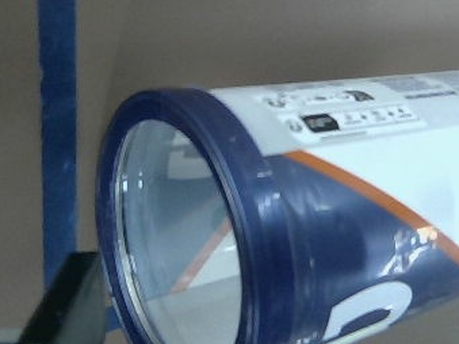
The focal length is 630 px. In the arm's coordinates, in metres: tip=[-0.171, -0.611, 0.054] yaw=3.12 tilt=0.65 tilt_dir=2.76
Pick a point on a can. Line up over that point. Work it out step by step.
Can: at (279, 221)
Where the gripper would land: (292, 261)
Offset right in the picture ≈ -0.014 m
Offset up in the picture ≈ 0.026 m
Picture right, in the arm's axes = (cos(yaw), sin(yaw)) = (cos(3.12), sin(3.12)) = (-1.000, 0.022)
Picture up, in the arm's axes = (-sin(yaw), cos(yaw)) = (-0.022, -1.000)
Move = offset right × picture right + offset up × picture up = -0.014 × (-1.000, 0.022) + 0.026 × (-0.022, -1.000) = (0.013, -0.026) m
Goal = tip + move = (-0.171, -0.611) + (0.013, -0.026) = (-0.158, -0.637) m
Length of the move = √(0.013² + (-0.026)²) = 0.029 m
Lined up before the move (within 0.02 m)? 0.029 ≥ 0.02, so no
